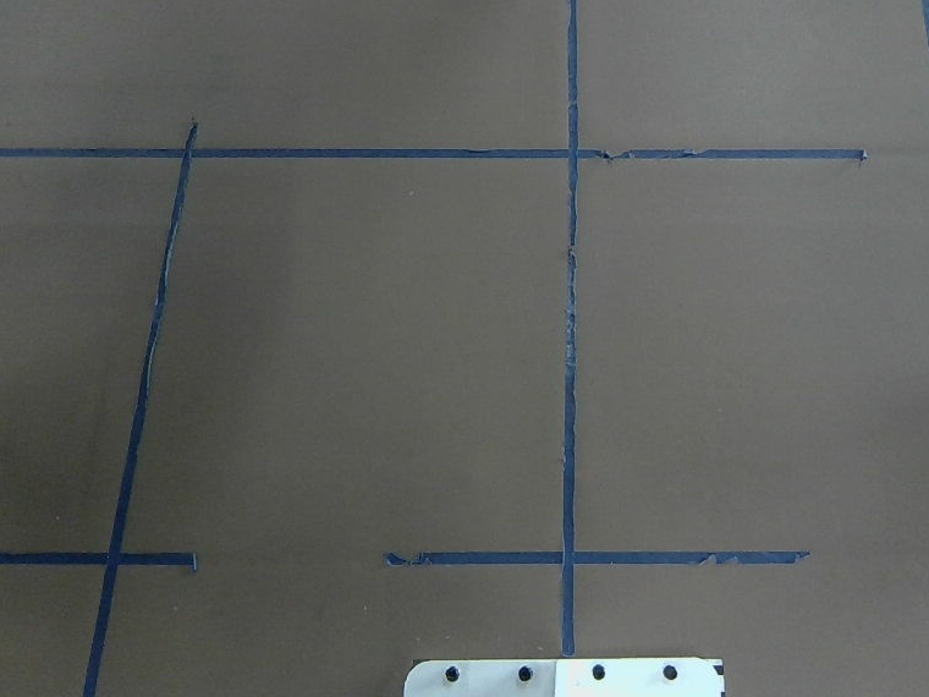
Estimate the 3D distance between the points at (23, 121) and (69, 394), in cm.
31.0
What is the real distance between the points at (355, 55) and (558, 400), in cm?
44.7
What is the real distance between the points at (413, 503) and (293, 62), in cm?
49.5
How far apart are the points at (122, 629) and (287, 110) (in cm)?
51.6
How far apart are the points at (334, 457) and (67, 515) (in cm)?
23.7
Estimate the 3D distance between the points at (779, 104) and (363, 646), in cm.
67.0
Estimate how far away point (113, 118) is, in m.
0.903
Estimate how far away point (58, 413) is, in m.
0.794
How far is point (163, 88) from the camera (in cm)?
92.6
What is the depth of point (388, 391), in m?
0.807
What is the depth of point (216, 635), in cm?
73.2
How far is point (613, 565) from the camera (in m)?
0.758
